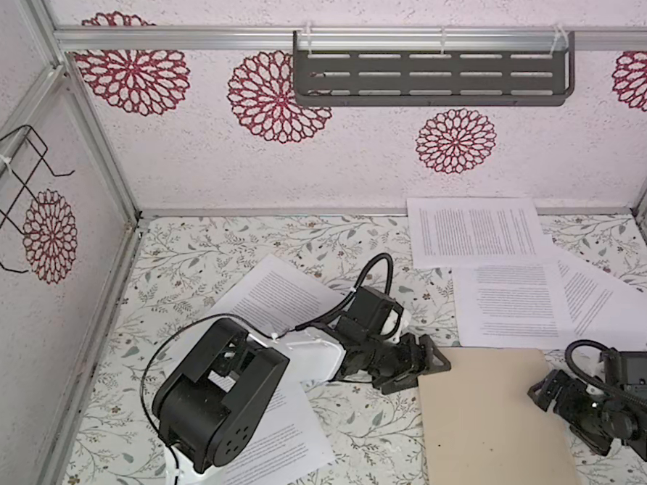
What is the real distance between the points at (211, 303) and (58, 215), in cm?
32.0
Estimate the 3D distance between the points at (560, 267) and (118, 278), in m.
0.945
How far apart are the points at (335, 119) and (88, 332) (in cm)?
66.2
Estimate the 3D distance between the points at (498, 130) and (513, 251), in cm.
25.9
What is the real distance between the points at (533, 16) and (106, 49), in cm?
76.3
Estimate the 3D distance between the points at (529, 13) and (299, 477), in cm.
86.9
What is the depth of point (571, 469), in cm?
85.9
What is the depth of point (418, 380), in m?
0.943
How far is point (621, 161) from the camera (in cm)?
117.7
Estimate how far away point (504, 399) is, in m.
0.900
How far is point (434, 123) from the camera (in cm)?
111.2
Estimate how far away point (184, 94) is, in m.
1.049
